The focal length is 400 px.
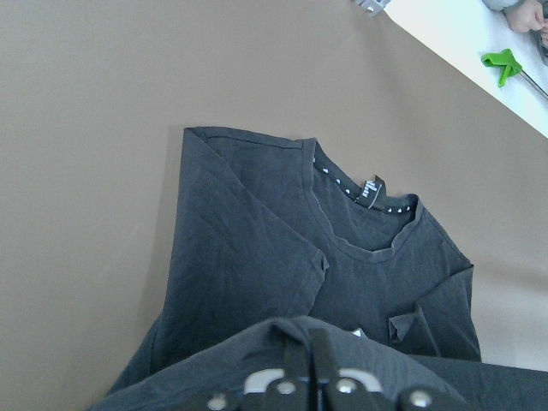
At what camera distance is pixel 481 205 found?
697 millimetres

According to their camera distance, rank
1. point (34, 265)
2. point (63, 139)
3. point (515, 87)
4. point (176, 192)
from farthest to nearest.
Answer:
point (515, 87) → point (176, 192) → point (63, 139) → point (34, 265)

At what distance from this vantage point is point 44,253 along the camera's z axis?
0.932ft

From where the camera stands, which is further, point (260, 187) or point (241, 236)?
point (260, 187)

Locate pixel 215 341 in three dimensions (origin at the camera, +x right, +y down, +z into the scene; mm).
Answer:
(-49, 111, 331)

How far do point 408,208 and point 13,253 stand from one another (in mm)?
470

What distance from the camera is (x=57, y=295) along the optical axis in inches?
11.08

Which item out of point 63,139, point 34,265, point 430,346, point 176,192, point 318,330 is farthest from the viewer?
point 430,346

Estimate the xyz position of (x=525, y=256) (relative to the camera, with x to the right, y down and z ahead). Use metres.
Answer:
(0.463, 0.090, 0.733)

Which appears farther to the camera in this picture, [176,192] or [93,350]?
[176,192]

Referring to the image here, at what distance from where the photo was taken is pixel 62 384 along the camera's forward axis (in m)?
0.269

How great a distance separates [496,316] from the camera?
0.618m

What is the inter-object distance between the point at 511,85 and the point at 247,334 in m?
1.115

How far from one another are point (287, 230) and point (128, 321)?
0.571 feet

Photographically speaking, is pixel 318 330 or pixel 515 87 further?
pixel 515 87

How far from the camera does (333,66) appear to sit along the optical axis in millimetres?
561

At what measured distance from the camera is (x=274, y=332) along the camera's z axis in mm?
151

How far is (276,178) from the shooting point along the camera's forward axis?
0.428m

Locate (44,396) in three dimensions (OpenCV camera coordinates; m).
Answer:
(-0.152, 0.125, 0.262)

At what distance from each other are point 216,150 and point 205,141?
0.51 inches

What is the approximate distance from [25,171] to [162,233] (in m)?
0.110

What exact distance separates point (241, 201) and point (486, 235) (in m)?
0.495

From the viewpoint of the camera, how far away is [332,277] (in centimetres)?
43.1
